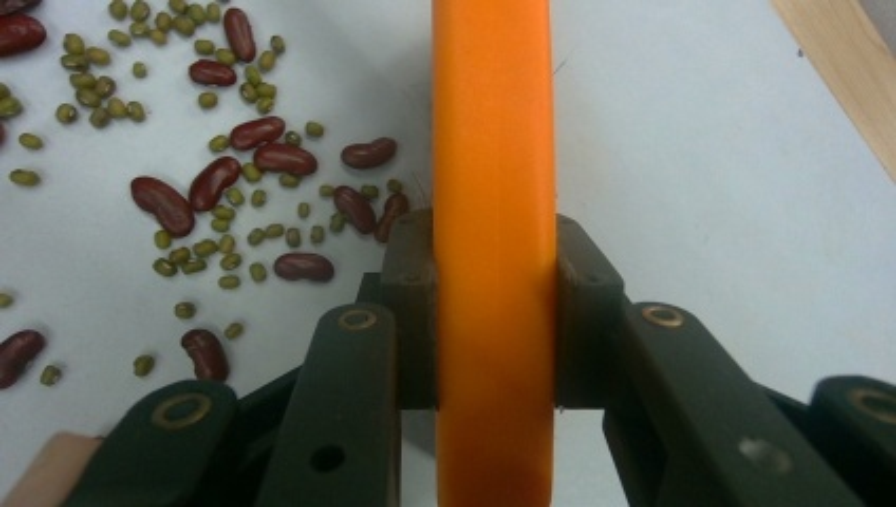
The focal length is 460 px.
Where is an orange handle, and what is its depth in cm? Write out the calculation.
Location: (493, 110)
Endpoints: (436, 253), (554, 253)
Size in the image = 554 − 436 = 118 px
True size ≈ 1.8 cm
Distance = focal length × true size / size in the image = 460 × 1.8 / 118 = 7.0 cm
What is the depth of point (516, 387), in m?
0.070
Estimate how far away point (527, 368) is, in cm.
7.0
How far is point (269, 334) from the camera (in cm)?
12.8
